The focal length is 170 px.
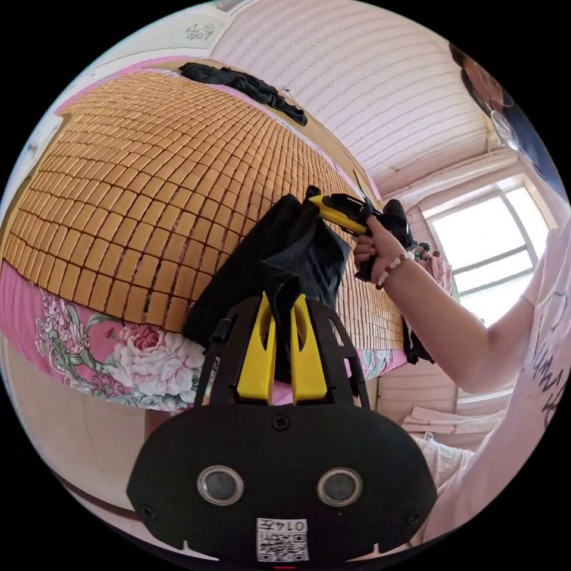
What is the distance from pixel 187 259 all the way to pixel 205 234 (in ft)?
0.174

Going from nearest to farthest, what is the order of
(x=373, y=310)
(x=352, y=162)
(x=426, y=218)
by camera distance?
(x=373, y=310)
(x=352, y=162)
(x=426, y=218)

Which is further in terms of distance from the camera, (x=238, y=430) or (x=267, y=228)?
(x=267, y=228)

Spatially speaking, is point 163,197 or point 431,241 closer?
point 163,197

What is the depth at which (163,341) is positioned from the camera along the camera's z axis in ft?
0.560

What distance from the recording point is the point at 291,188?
0.441 meters

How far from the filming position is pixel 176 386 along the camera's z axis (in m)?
0.169

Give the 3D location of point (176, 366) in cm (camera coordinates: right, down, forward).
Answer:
(-14.2, 9.5, 17.5)

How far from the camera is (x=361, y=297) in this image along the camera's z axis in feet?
1.798

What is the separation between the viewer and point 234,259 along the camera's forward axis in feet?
0.820

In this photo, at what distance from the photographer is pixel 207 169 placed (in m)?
0.264

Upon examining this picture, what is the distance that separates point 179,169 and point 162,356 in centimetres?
31.5

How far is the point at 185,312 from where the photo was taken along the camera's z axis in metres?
0.197

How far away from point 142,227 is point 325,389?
282 millimetres

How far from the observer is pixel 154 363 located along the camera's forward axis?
156 mm

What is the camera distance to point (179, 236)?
0.690 ft

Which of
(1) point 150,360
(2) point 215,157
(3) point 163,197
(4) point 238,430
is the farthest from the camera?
(2) point 215,157

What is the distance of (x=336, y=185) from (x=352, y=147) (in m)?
1.544

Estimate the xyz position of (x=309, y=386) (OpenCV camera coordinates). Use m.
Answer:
(0.009, 0.040, 0.064)

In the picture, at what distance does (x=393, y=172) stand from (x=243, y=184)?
2.498 meters

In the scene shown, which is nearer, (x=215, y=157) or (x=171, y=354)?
(x=171, y=354)

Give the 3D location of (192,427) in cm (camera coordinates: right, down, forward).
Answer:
(-3.3, 4.7, 4.1)

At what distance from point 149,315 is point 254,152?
0.479 meters
